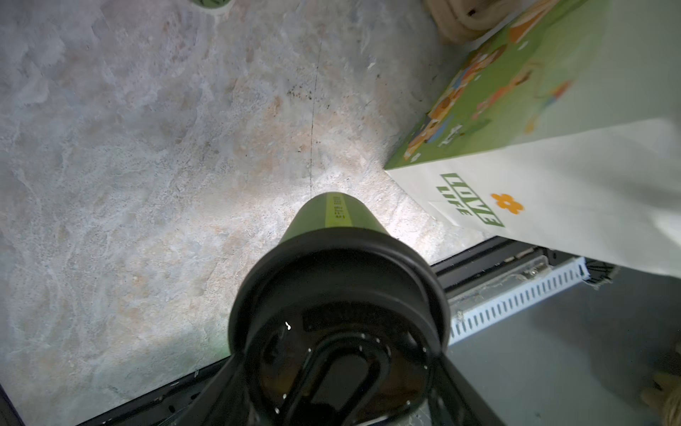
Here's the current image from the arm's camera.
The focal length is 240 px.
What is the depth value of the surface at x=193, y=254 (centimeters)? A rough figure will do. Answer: 32 centimeters.
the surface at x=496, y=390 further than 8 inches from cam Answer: Yes
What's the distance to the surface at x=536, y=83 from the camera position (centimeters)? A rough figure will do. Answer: That's 17 centimeters.
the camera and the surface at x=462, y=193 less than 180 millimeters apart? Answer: No
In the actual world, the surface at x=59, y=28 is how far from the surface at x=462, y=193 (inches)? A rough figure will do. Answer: Roughly 19 inches.
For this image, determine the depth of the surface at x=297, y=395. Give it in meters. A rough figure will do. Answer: Somewhere near 0.08 meters.
